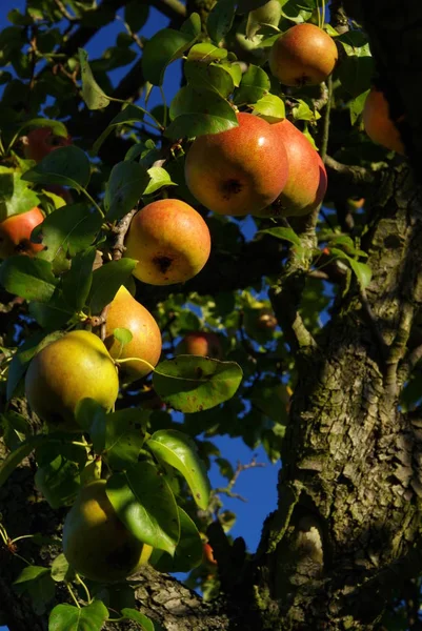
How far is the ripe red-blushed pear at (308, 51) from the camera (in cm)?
128.8
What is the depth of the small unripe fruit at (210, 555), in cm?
216.0
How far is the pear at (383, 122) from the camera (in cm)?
119.4
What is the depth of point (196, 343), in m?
1.960
